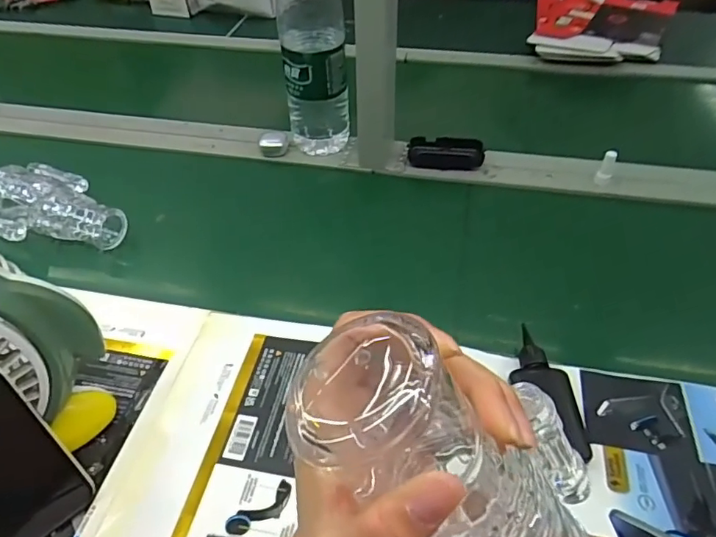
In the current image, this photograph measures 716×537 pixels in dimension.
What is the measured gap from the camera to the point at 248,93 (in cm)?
173.8

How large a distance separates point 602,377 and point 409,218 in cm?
32.2

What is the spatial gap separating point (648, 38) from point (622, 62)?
4.65 inches

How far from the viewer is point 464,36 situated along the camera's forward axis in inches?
40.21

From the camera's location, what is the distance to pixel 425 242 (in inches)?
26.90

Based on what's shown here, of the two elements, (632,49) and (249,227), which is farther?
(632,49)

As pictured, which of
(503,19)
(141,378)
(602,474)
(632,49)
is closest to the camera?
(602,474)

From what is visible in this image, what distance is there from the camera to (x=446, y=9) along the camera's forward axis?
1.234 meters

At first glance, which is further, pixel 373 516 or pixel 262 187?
pixel 262 187

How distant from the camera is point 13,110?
0.952 metres

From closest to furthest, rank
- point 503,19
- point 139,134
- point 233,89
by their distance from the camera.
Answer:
point 139,134, point 503,19, point 233,89

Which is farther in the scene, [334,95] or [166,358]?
[334,95]

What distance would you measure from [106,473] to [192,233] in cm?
34.0

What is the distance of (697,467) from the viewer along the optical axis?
0.453m

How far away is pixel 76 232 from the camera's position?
657 mm

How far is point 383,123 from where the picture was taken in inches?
28.61

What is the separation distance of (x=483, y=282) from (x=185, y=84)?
1.564m

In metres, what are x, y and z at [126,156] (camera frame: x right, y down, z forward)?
(-0.354, -0.171, 0.801)

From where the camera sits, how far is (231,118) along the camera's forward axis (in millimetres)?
1816

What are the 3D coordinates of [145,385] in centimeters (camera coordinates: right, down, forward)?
(-21.1, 11.6, 52.1)

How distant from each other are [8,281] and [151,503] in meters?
0.213

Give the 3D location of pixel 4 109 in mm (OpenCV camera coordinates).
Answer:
(-641, -287, 950)

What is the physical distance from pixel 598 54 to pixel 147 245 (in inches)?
35.56
